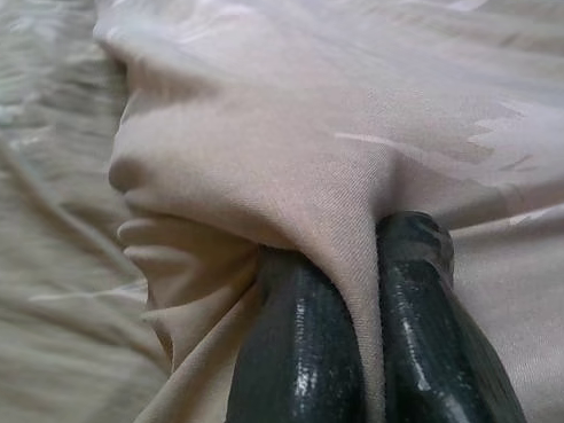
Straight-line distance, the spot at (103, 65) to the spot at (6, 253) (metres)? about 0.207 meters
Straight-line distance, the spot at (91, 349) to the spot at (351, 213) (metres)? about 0.297 meters
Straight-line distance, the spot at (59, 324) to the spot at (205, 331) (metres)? about 0.249 meters
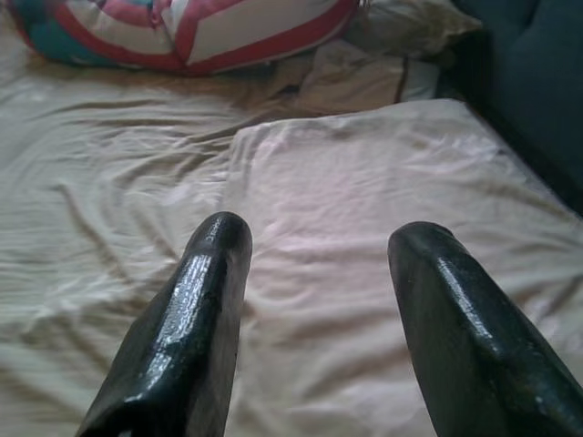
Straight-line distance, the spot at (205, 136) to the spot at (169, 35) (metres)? about 0.283 meters
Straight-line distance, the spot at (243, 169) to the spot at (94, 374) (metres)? about 0.324 meters
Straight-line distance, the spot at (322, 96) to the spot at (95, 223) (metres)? about 0.507 meters
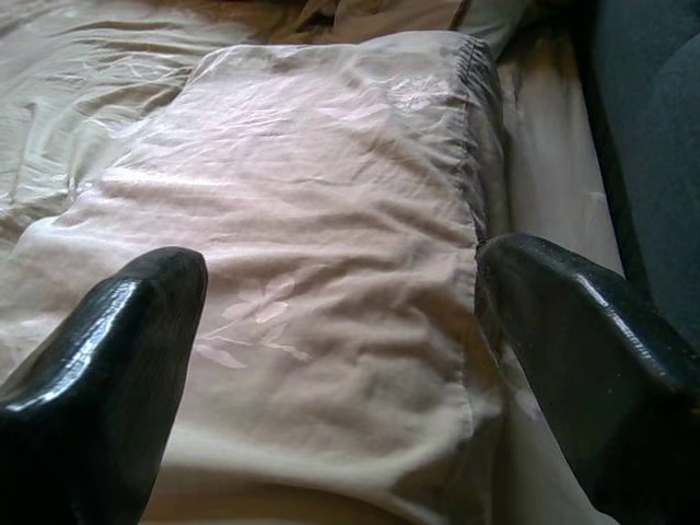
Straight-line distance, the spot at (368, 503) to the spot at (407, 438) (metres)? about 0.034 meters
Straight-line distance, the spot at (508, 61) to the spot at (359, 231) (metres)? about 0.518 meters
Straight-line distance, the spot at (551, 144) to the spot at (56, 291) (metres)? about 0.552 meters
